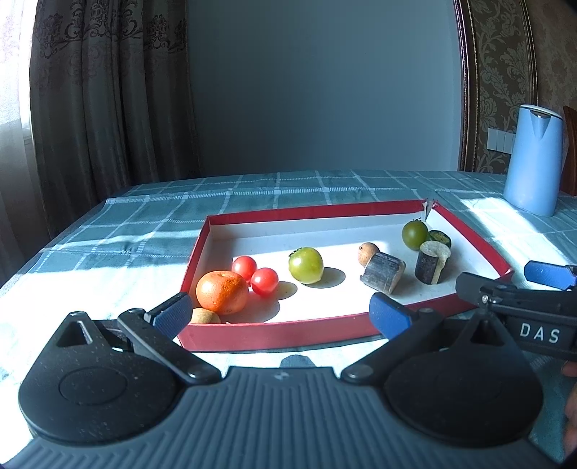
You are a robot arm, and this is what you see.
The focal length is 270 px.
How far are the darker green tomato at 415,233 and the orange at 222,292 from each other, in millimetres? Roughly 224 mm.
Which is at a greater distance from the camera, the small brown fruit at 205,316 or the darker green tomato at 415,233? The darker green tomato.
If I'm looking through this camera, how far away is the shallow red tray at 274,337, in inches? Roughly 7.1 in.
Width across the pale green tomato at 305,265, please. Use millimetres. Roughly 34 mm.
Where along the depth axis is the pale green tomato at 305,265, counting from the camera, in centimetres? Roughly 24.7 cm.
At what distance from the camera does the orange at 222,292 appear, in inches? Roughly 8.0 in.
